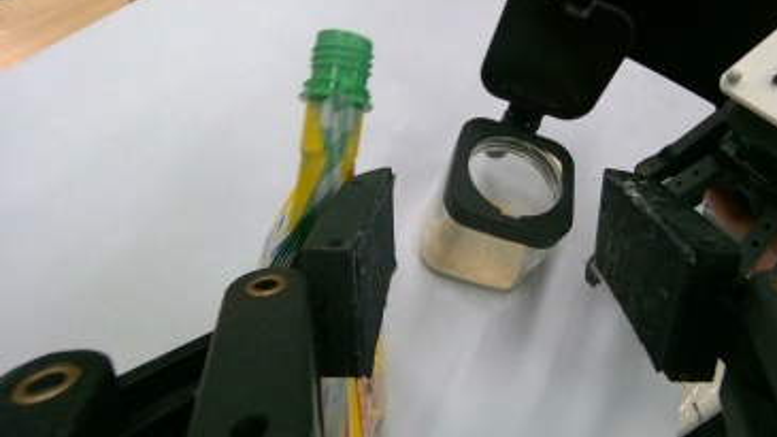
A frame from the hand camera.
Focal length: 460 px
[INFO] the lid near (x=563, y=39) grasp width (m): 0.071
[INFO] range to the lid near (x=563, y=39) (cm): 25.5
